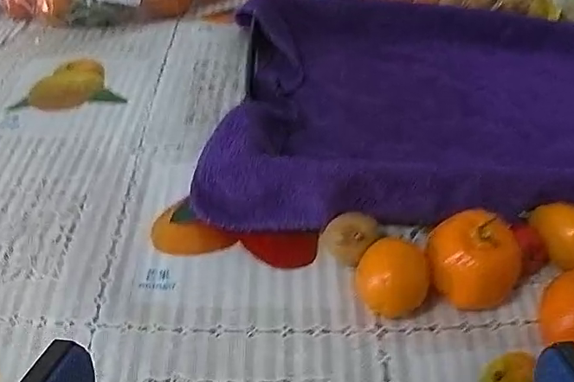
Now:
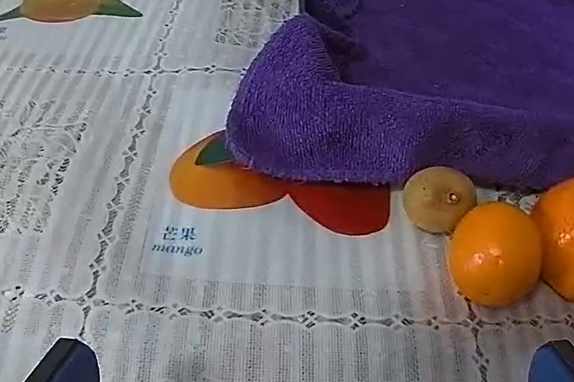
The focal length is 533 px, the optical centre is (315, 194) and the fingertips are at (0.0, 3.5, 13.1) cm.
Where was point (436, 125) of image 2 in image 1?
[345, 182]
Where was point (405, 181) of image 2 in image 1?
[326, 225]
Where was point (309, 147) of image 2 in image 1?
[251, 205]
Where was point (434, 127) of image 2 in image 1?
[344, 183]
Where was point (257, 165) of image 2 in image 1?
[214, 221]
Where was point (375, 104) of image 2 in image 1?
[297, 169]
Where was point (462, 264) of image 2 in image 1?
[364, 286]
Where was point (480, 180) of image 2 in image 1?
[387, 220]
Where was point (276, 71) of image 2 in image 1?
[223, 148]
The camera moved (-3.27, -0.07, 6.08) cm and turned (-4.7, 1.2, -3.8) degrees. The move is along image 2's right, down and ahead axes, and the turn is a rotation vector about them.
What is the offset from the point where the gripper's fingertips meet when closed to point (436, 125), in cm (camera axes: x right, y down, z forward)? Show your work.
In image 1: (345, 182)
Lens distortion: small
Without the rotation = (345, 182) rotated by (4.7, -1.2, 3.8) degrees = (336, 140)
Disparity in x = 336 - 436 = -100 px
Pixels from centre = 336 - 315 = 21 px
Depth = (focal length × move right - pixels from centre × move ahead) / disparity = (533 × (-3.27) - 21 × 6.08) / (-100) = (-1742.91 - 127.68) / (-100) = -1870.59 / (-100) = 18.7 cm
Right of the camera = (x - centre x) × depth / focal length = (436 - 315) × 18.7 / 533 = 4.2 cm
Down from the camera = (y - centre y) × depth / focal length = (125 - 194) × 18.7 / 533 = -2.4 cm
Offset = (right, down, depth) - fingertips = (4.2, -2.4, 18.7) - (0.0, 3.5, 13.1) = (4.2, -5.9, 5.6) cm
Would the fingertips close on that exact spot? no
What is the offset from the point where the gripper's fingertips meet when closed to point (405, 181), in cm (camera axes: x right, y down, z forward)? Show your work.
In image 1: (326, 225)
Lens distortion: small
Without the rotation = (326, 225) rotated by (4.7, -1.2, 3.8) degrees = (314, 182)
Disparity in x = 314 - 405 = -91 px
Pixels from centre = 314 - 315 = -1 px
Depth = (focal length × move right - pixels from centre × move ahead) / disparity = (533 × (-3.27) - (-1) × 6.08) / (-91) = (-1742.91 - (-6.08)) / (-91) = -1736.83 / (-91) = 19.1 cm
Right of the camera = (x - centre x) × depth / focal length = (405 - 315) × 19.1 / 533 = 3.2 cm
Down from the camera = (y - centre y) × depth / focal length = (181 - 194) × 19.1 / 533 = -0.5 cm
Offset = (right, down, depth) - fingertips = (3.2, -0.5, 19.1) - (0.0, 3.5, 13.1) = (3.2, -4.0, 6.0) cm
Would the fingertips close on that exact spot? no
